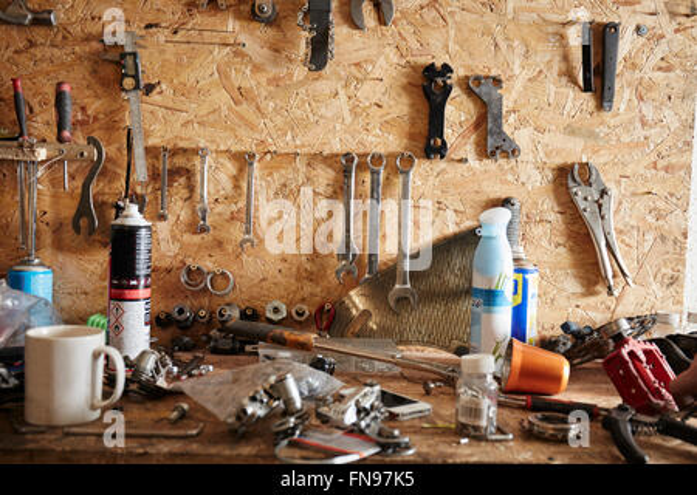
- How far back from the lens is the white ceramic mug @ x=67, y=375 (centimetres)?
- It's about 91.8 centimetres away.
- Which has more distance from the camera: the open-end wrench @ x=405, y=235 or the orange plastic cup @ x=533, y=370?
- The open-end wrench, it's more distant.
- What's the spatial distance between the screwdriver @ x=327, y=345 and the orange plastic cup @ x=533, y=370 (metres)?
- That's roughly 0.263 metres.
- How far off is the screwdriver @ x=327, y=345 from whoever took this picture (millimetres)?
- Roughly 1155 millimetres.
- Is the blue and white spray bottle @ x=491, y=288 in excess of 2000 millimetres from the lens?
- No
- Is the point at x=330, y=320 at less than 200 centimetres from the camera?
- Yes
